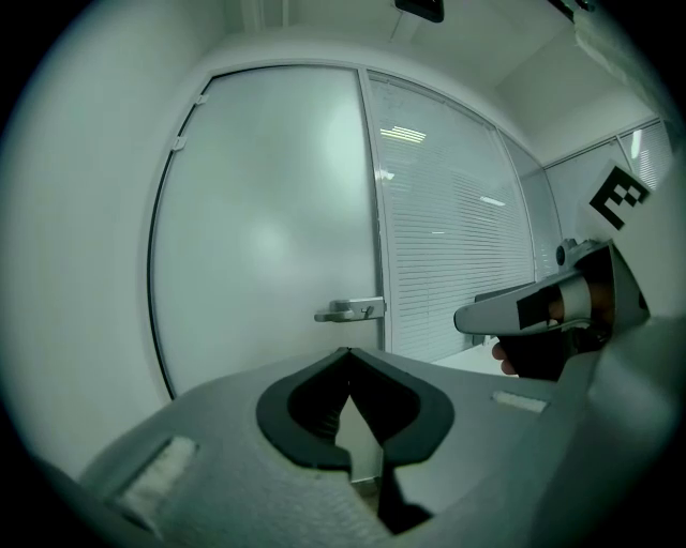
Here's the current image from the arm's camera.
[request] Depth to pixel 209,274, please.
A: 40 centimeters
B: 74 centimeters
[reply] A
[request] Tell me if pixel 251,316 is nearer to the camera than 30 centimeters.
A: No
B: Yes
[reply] A
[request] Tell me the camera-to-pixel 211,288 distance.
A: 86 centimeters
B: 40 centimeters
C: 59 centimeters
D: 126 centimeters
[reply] B
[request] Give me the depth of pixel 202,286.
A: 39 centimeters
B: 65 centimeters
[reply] A
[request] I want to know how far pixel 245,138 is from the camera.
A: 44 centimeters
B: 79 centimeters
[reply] A
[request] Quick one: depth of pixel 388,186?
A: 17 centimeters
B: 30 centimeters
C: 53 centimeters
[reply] C
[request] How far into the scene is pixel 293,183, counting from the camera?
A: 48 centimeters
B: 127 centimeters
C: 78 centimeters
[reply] A
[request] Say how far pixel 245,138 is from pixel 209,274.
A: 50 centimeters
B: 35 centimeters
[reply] A
